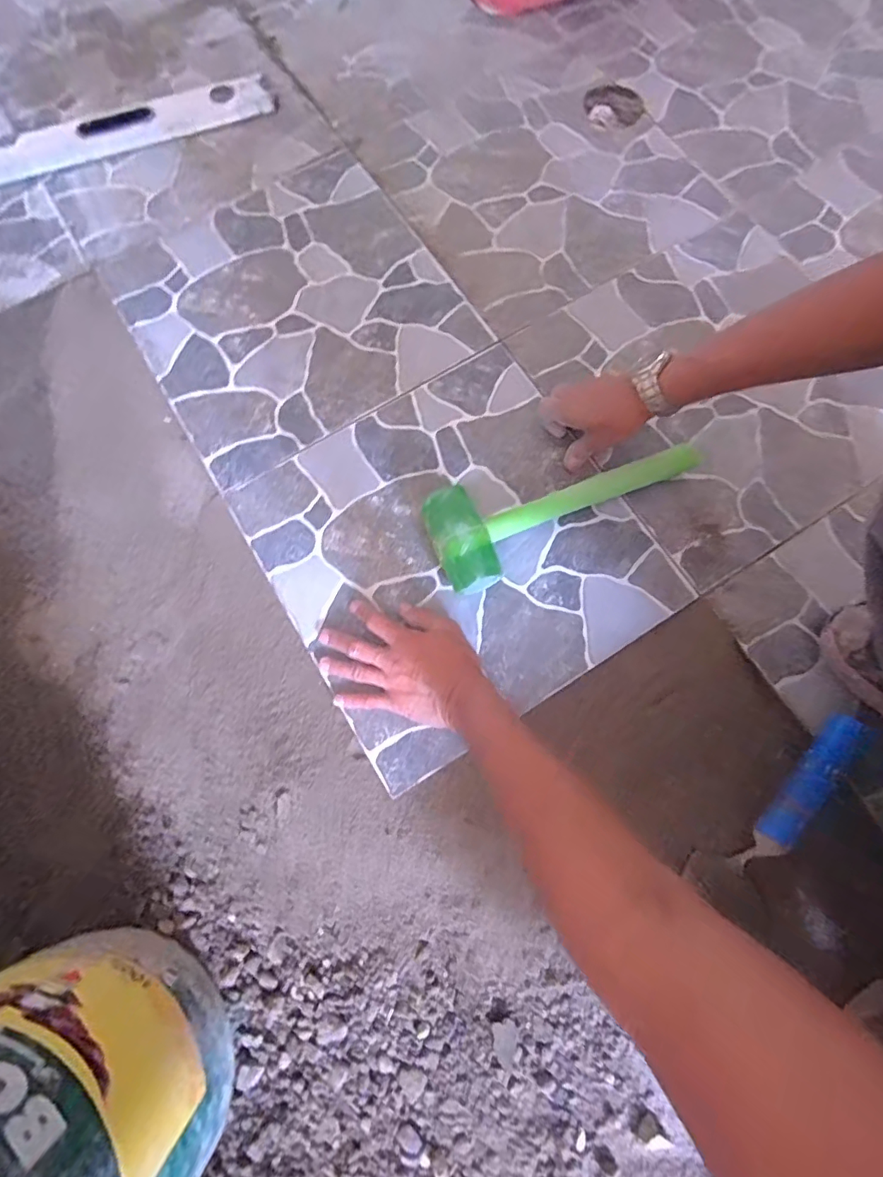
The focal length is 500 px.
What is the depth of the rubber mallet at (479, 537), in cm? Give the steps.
Edges: (442, 572), (693, 447)
Physical size ≈ 31.5 cm
Size in the image = √((693 − 442)² + (572 − 447)²) = 280 px
Distance from the camera = focal length × physical size / size in the image = 500 × 31.5 / 280 = 56.2 cm
